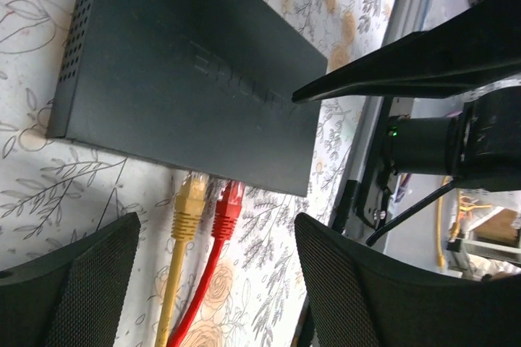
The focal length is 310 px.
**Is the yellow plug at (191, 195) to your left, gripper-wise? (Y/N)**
Y

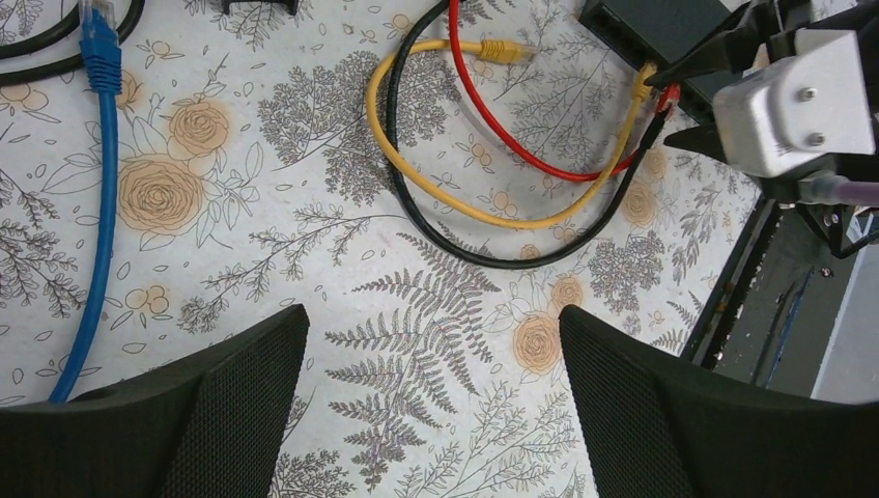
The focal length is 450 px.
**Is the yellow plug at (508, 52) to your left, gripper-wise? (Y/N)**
N

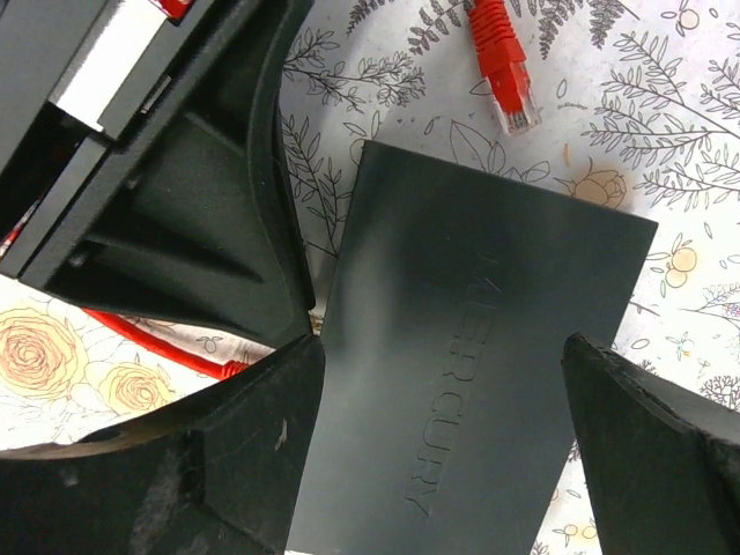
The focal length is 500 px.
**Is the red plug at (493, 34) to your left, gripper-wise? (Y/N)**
N

